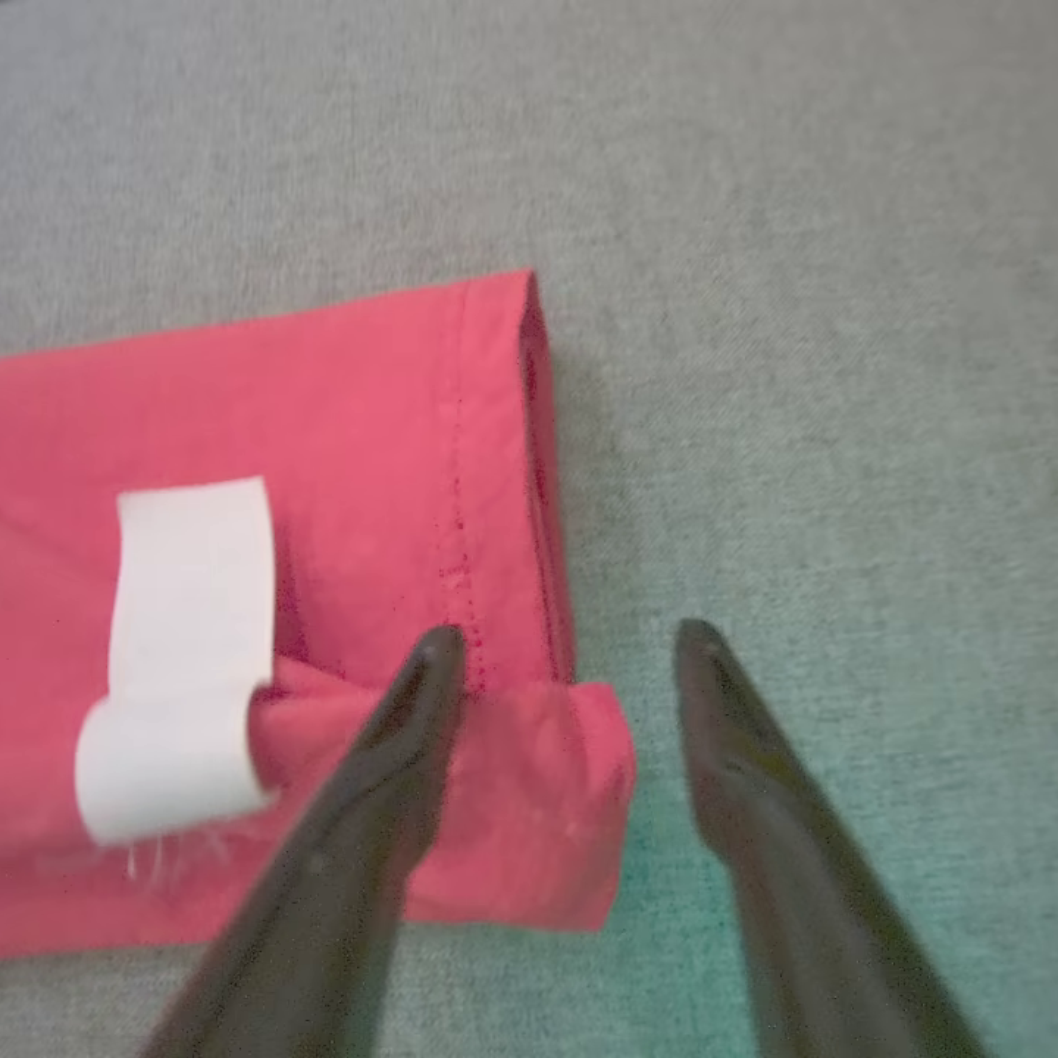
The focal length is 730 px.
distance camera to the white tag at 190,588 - 11.9cm.
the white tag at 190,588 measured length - 5.8cm.
